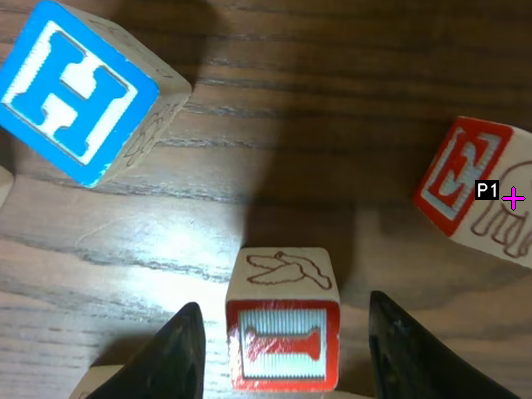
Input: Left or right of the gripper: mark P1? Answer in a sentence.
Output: For mark P1, it's right.
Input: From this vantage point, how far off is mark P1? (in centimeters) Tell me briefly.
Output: Depth: 8.2 centimetres.
